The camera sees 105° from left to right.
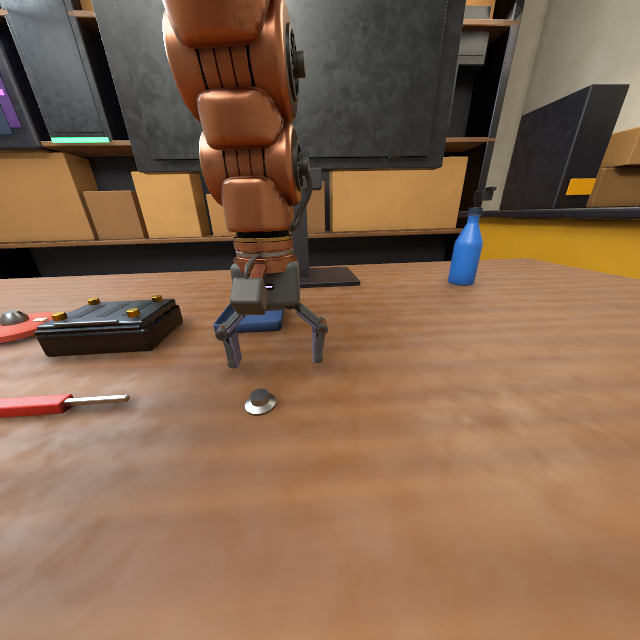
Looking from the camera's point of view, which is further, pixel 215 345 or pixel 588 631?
pixel 215 345

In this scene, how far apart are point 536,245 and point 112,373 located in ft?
5.793

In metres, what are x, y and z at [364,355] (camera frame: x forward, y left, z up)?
(0.364, -0.066, -0.053)

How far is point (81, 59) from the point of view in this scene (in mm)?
1626

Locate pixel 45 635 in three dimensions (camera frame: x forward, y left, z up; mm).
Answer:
(125, 140, -161)

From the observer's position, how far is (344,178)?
6.898 feet

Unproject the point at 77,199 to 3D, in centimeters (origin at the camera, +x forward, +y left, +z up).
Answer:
(199.8, 197.3, 98.0)

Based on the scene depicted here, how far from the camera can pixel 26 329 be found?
43.8cm

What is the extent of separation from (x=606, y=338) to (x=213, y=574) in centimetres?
59.0

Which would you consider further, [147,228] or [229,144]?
[147,228]

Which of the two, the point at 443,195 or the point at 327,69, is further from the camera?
the point at 443,195

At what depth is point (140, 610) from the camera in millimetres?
132

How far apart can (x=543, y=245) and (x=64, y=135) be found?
318.1cm

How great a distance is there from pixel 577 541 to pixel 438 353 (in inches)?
8.98

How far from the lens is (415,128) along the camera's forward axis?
0.640 meters

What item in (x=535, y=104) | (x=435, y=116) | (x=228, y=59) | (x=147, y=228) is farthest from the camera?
(x=535, y=104)

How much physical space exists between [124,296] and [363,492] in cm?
77.7

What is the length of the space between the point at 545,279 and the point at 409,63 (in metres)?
0.686

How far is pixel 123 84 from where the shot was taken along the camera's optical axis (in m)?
0.572

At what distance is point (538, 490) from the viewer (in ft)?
0.603

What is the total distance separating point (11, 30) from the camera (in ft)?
5.109

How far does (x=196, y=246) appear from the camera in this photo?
2.458 meters

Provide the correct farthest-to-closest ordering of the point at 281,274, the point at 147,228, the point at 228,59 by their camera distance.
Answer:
1. the point at 147,228
2. the point at 281,274
3. the point at 228,59
